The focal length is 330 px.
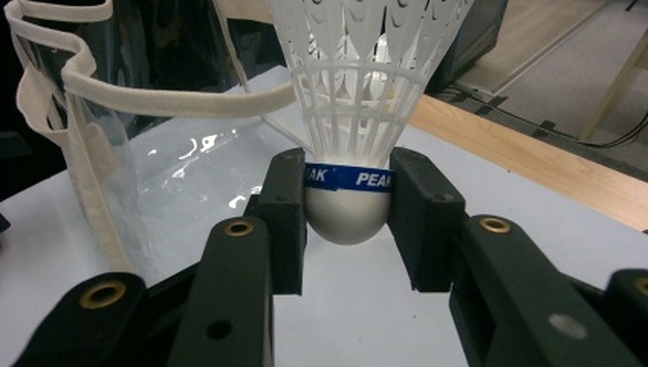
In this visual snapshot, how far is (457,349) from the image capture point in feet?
0.808

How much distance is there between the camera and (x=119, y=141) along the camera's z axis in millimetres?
198

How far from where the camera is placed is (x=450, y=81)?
173.6 centimetres

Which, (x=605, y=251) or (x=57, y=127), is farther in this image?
(x=605, y=251)

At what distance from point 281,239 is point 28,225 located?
0.424 m

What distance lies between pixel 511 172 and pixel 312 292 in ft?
0.833

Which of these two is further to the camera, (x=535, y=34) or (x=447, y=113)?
(x=535, y=34)

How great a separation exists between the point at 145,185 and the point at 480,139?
1.382ft

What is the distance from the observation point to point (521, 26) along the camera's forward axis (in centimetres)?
223.6

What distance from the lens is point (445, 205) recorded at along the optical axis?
6.9 centimetres

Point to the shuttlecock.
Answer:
[359, 115]

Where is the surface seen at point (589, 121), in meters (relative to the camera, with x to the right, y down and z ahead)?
(1.162, -0.274, 1.433)

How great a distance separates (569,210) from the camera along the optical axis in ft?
1.064

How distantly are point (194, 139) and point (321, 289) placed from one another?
0.270m

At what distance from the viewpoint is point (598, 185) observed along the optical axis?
1.214 feet

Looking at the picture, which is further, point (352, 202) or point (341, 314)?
point (341, 314)

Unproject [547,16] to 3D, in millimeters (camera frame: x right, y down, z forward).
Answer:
(1589, -1188, 2320)

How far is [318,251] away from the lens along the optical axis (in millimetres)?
312
